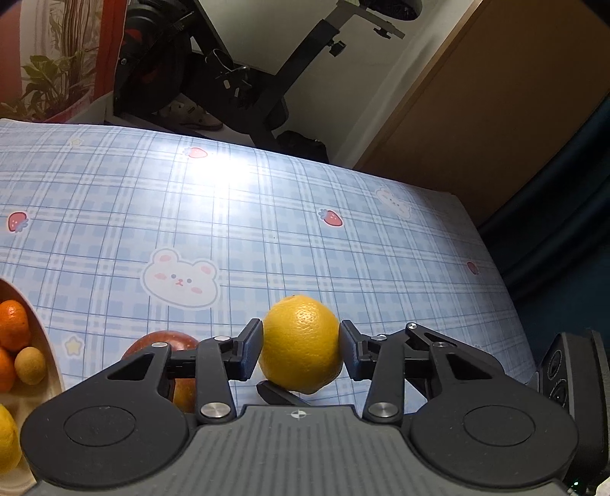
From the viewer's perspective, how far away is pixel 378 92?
917 mm

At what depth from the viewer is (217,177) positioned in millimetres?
292

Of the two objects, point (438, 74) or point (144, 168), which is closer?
point (144, 168)

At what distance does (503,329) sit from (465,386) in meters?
0.42

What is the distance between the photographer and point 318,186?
355 mm

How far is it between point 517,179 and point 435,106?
0.25m

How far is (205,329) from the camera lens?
20.3 cm

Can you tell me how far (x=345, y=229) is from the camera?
0.33 metres

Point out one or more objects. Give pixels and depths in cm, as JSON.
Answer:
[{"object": "checked tablecloth", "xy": [267, 214], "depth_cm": 29.2}]

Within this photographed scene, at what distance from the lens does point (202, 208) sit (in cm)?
26.2

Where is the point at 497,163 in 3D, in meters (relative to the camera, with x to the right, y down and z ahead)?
(0.399, -0.197, 0.468)

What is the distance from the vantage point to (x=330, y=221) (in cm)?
32.5

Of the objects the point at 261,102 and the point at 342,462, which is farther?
the point at 261,102

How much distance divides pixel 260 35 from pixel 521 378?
4.248 ft

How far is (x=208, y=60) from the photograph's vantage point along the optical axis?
561 mm

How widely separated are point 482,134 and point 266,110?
0.65 m

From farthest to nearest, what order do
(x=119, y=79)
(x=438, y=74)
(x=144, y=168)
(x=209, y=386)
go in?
(x=119, y=79), (x=438, y=74), (x=144, y=168), (x=209, y=386)

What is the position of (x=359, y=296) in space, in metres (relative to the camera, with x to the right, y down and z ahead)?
(0.056, 0.038, 0.283)
